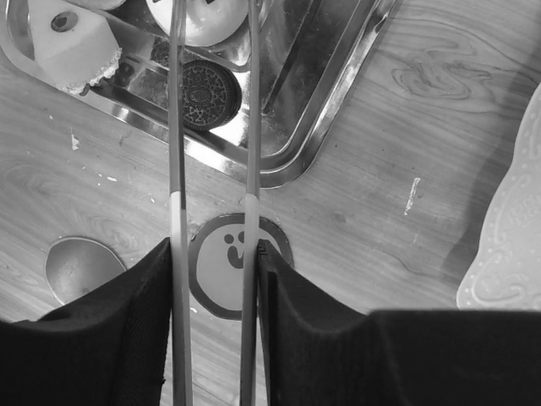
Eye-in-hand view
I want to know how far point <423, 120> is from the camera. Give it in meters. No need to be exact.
0.23 metres

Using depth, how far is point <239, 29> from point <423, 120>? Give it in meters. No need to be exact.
0.13 metres

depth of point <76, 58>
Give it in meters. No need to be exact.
0.21 metres

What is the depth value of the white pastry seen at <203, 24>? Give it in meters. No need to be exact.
0.21 metres

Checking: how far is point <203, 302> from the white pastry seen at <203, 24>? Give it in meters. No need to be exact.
0.20 metres

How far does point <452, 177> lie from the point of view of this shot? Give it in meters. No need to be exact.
0.24 metres

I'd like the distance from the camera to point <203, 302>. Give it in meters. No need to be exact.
0.29 metres

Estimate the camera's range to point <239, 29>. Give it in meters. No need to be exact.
0.23 metres

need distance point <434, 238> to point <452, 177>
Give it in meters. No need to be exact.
0.04 metres

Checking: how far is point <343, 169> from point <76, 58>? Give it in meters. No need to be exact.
0.19 metres

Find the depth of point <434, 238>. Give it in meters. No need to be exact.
0.25 metres

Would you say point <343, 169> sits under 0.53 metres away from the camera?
yes

